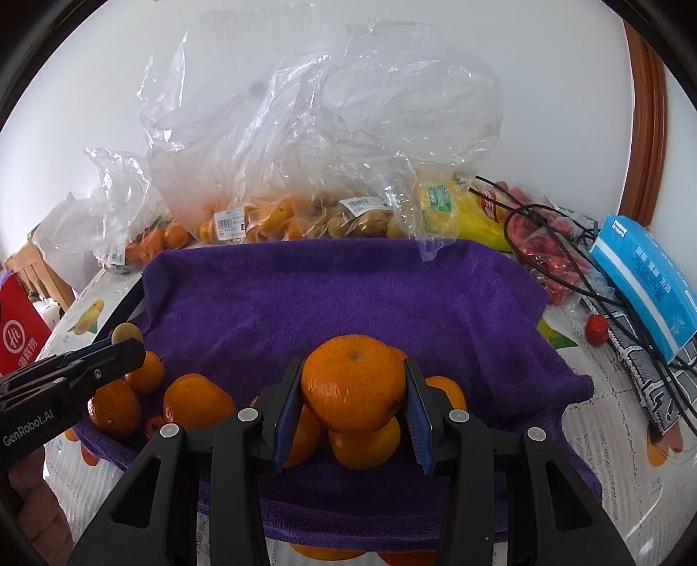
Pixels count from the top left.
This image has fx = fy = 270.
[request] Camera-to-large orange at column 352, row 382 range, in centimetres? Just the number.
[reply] 9.1
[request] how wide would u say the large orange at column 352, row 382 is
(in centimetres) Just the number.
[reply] 4.0
